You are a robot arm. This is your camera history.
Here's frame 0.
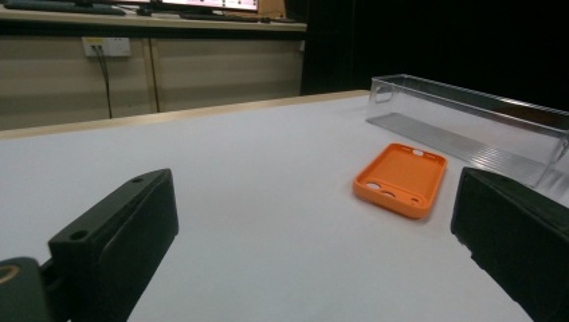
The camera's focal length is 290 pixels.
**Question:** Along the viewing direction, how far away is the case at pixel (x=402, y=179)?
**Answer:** 0.33 m

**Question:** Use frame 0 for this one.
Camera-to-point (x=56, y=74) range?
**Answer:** 1.18 m

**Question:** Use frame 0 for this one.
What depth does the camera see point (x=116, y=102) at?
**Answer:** 1.36 m

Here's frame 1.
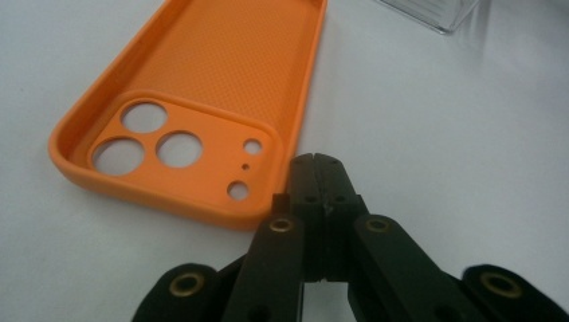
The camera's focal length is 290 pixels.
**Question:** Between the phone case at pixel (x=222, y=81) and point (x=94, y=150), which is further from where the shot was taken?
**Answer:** the phone case at pixel (x=222, y=81)

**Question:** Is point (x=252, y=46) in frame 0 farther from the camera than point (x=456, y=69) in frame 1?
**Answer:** yes

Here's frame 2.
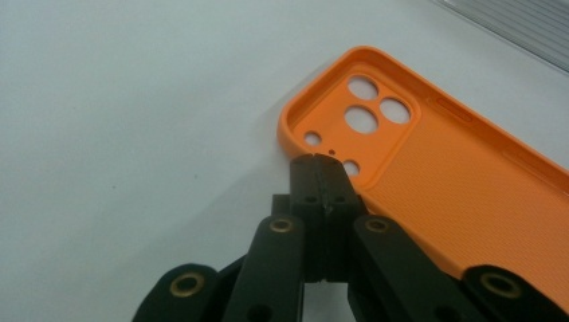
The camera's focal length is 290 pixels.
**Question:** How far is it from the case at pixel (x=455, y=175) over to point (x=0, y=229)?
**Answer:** 0.16 m

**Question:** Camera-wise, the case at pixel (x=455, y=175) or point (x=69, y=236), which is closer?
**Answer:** point (x=69, y=236)

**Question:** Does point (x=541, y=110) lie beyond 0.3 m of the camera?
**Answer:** no

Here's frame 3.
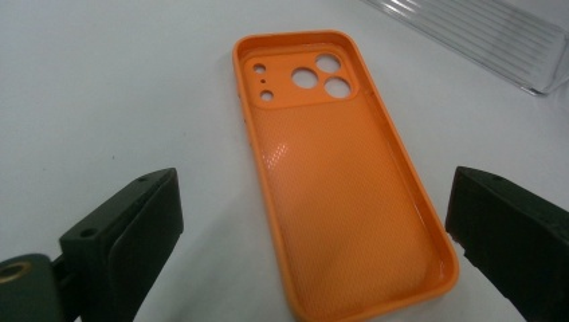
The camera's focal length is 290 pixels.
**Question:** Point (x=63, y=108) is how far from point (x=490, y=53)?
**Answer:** 0.28 m

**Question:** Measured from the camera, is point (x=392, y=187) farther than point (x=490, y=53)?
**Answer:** no

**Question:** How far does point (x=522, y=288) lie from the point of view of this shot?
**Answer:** 0.07 m

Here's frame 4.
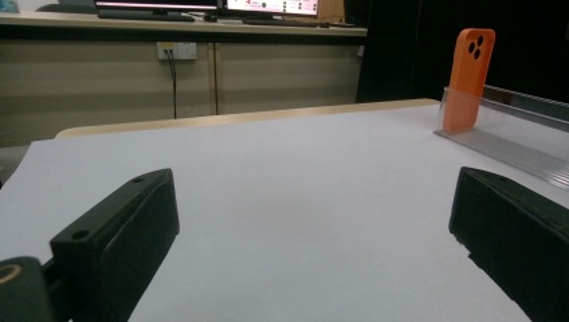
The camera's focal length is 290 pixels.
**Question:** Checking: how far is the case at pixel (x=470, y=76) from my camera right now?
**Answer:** 0.44 m

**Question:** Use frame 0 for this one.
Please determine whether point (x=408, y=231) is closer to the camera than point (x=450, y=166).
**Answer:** yes

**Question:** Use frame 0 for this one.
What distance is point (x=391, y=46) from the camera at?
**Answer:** 1.29 m

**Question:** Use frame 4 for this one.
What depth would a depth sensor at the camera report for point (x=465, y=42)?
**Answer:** 0.41 m

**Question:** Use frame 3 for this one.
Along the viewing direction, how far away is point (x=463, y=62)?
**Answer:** 0.21 m

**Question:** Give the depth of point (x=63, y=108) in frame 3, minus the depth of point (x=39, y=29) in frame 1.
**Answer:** 0.02 m

